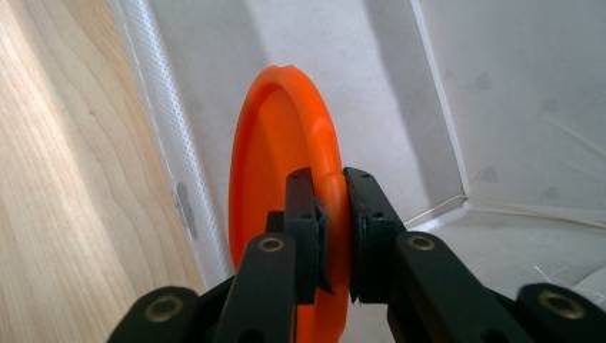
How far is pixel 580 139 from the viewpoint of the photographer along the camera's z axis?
0.232 metres

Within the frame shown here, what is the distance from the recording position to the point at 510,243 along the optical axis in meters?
0.257

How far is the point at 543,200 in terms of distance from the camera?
10.61 inches

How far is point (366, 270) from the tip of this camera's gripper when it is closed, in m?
0.040

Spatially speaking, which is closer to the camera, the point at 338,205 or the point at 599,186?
the point at 338,205

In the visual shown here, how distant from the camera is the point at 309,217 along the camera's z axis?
0.264ft

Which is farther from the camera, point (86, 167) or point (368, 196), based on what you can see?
point (86, 167)

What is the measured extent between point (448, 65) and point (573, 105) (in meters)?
0.122

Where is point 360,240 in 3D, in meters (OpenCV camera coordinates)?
(0.015, 0.017, 0.078)

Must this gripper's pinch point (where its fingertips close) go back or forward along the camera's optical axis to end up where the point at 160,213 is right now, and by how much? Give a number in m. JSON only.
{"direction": "forward", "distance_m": 0.147}

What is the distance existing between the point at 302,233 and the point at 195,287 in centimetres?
22.5

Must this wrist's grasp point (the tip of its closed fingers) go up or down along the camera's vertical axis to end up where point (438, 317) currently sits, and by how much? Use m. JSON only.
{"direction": "down", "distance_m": 0.018}

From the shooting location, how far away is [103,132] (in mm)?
249

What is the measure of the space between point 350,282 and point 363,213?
0.020 meters

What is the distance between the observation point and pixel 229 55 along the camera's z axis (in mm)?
279

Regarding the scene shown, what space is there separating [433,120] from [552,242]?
156 mm

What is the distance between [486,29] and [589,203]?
16.6 cm

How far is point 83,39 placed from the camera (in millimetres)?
247

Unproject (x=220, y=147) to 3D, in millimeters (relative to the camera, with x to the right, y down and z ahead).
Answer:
(-73, -21, 277)

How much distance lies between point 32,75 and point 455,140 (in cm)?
39.0

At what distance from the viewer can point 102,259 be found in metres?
0.247

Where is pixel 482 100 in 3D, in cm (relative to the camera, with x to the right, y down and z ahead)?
(17.4, -6.8, 30.0)

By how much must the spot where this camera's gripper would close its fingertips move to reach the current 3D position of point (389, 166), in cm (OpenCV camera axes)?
(8.1, -1.1, 20.8)

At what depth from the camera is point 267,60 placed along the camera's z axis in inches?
11.38

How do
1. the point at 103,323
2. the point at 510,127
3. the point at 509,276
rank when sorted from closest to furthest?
the point at 509,276, the point at 103,323, the point at 510,127

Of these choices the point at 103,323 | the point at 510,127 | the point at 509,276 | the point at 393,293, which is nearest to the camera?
the point at 393,293

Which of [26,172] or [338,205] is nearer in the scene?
[338,205]
